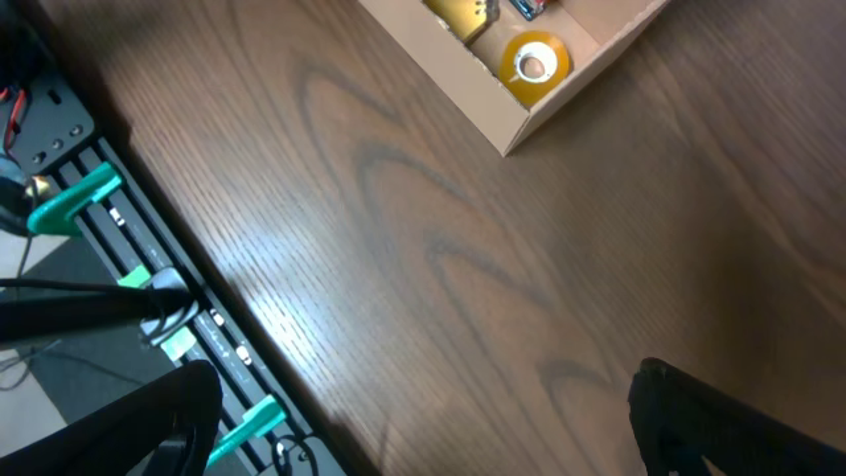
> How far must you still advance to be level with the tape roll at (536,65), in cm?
Looks like 31.6 centimeters.
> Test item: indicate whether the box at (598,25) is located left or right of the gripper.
From what I can see, right.
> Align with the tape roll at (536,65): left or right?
Right for the tape roll at (536,65).
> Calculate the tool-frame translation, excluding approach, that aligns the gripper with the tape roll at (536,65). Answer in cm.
You'd move 9.6 centimeters right and 5.2 centimeters up.
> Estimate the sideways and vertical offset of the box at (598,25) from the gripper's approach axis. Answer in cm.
The gripper should go 15.3 centimeters right and 8.4 centimeters up.
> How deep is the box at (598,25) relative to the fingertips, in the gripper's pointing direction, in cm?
Around 34.1 centimeters forward.
